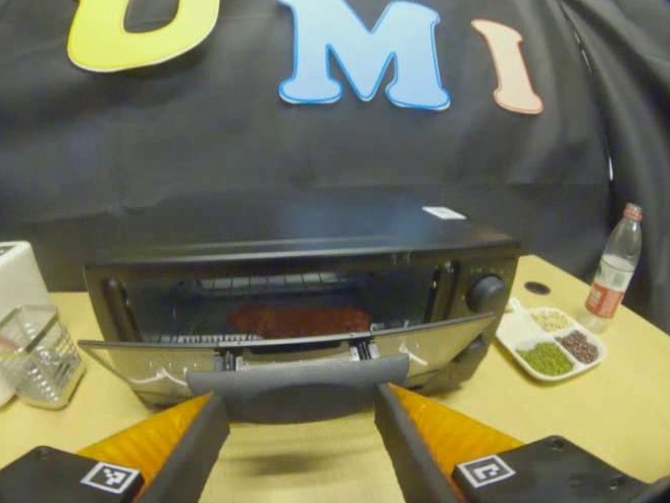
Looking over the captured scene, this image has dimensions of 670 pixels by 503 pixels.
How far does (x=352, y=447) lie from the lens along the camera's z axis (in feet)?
0.803

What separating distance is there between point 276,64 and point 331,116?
0.516ft

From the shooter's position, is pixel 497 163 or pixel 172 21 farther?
pixel 497 163

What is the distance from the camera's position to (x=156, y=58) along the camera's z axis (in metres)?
0.430

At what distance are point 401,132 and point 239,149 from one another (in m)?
0.326

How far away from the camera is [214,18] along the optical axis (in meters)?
0.439

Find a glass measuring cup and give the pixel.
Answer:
(37, 353)

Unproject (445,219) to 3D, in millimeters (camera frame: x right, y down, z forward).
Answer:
(110, -35, 311)

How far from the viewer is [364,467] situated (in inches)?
8.72

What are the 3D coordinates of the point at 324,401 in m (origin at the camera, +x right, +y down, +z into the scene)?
(-0.003, 0.085, 0.148)

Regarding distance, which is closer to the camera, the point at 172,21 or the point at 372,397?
the point at 372,397

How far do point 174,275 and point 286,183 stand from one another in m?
0.418

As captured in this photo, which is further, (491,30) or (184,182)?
(491,30)

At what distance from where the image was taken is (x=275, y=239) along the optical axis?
0.781 ft

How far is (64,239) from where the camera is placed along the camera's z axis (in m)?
0.469

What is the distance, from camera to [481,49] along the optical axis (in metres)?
0.622

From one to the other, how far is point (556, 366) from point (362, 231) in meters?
0.325

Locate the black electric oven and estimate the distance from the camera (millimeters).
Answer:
(303, 266), 212 millimeters

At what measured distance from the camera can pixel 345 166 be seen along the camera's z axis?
1.987 ft

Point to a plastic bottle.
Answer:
(616, 266)
